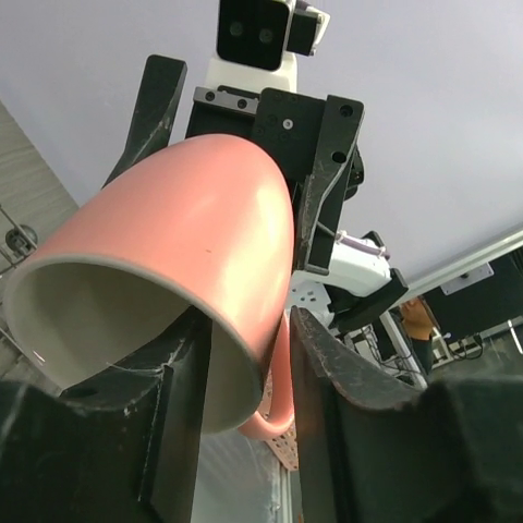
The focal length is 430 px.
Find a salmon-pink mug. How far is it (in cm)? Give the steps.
Pixel: (193, 228)
Endpoints: (7, 287), (288, 287)
Apparent size = 288 - 7 = 281 px
True size: about 8.4 cm
Distance = focal length * true size / apparent size = 430 * 8.4 / 281 = 12.9 cm
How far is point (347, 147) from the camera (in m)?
0.225
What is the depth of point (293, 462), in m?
1.029
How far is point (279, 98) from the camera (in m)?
0.248
